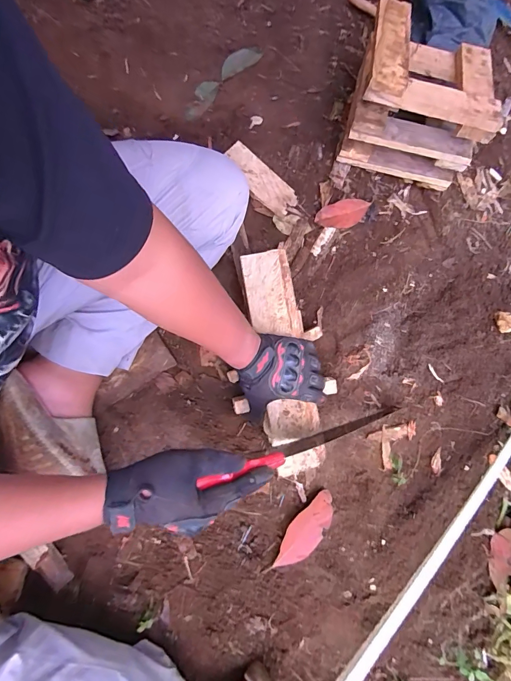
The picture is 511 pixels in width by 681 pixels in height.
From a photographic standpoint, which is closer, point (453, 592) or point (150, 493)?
point (150, 493)

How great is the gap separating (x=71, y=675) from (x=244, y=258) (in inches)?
23.75

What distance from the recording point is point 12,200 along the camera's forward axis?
0.237 m

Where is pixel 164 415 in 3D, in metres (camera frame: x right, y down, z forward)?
(-0.165, 0.130, 0.673)

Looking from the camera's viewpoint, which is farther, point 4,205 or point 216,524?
point 216,524

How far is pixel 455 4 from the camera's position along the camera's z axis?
0.754 metres

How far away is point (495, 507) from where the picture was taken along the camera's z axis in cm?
77.0

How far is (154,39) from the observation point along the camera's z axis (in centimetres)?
68.8

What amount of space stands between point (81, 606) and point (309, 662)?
41.5 centimetres

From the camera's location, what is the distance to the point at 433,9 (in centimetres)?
77.7

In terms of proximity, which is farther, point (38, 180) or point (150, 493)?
point (150, 493)

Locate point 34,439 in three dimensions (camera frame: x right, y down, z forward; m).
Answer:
(-0.307, 0.133, 0.523)

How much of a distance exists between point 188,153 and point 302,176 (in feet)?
0.949

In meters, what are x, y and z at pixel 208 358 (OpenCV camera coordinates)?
(-0.087, 0.029, 0.681)

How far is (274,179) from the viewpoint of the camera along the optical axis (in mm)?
729

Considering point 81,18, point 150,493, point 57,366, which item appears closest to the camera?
point 150,493

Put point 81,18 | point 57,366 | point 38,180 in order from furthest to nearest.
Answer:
point 81,18, point 57,366, point 38,180

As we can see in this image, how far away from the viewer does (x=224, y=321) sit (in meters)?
0.440

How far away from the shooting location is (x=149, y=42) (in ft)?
2.251

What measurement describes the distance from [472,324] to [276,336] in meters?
0.466

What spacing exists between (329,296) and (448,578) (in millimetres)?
598

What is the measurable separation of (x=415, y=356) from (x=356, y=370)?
0.417 ft

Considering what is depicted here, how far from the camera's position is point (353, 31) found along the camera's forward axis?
81.6 cm
